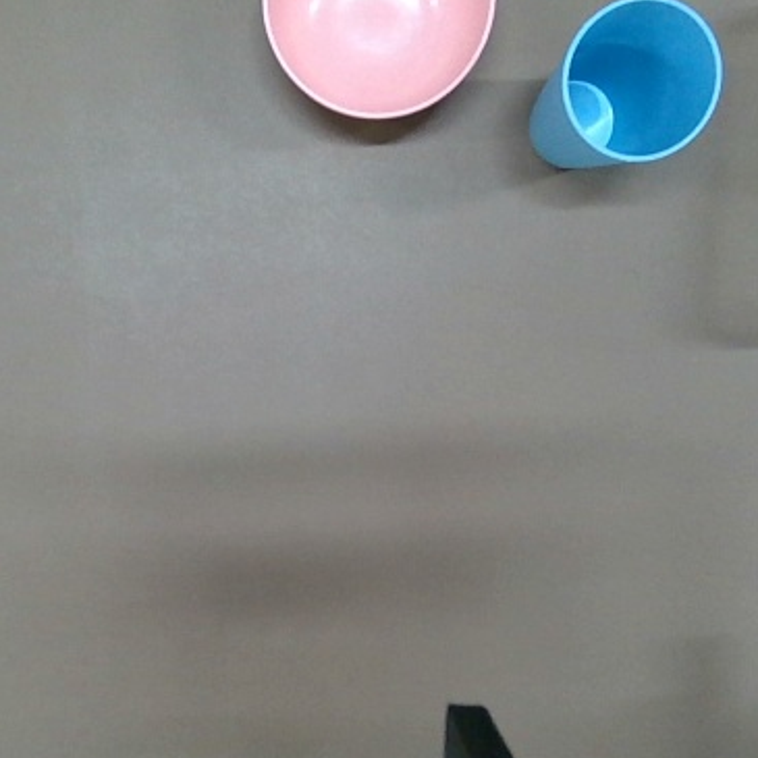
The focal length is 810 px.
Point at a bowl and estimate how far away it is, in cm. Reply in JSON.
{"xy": [376, 11], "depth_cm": 50.3}
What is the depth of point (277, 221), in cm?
53.4
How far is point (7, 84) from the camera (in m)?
0.525
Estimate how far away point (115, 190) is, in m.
0.533
